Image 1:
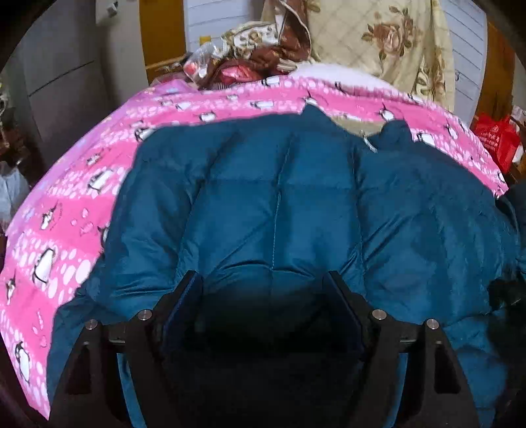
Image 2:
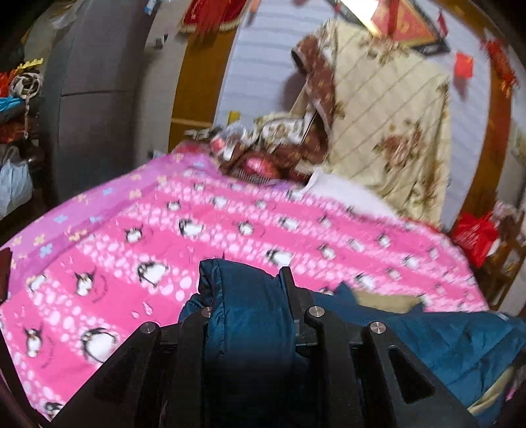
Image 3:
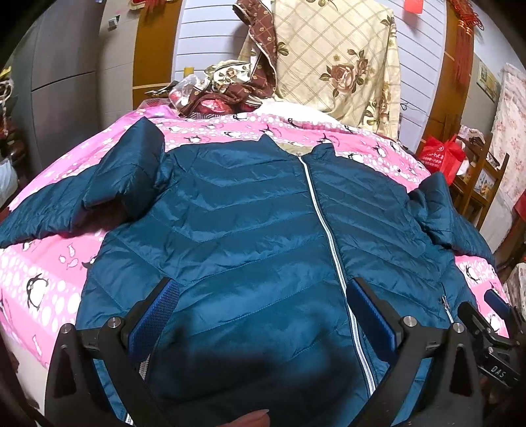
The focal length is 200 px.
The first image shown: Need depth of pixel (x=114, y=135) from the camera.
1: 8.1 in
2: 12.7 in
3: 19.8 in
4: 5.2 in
2
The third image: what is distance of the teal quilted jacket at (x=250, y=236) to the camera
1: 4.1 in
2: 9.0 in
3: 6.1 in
2
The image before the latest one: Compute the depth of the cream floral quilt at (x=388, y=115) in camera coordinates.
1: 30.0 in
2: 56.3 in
1
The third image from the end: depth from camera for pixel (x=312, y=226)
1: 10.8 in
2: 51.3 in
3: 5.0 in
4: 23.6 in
3
